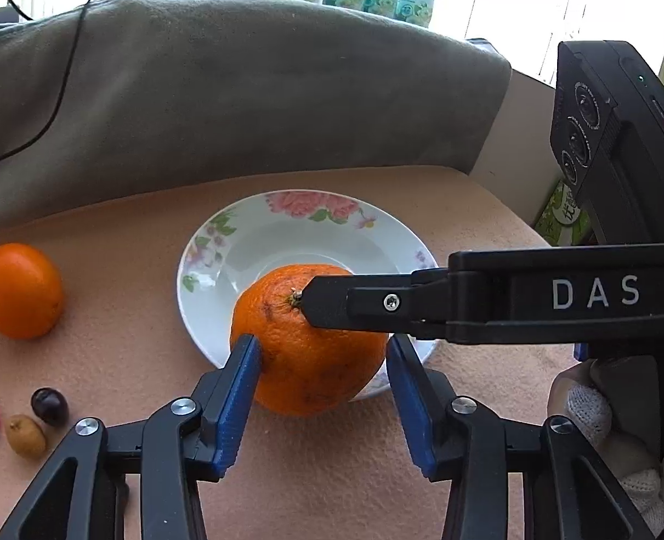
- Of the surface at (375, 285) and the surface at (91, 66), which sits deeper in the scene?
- The surface at (91, 66).
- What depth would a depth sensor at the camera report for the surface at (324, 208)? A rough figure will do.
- Approx. 279 mm.
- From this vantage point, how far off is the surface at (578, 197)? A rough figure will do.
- Approx. 128 mm.
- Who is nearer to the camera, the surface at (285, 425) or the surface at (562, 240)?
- The surface at (285, 425).
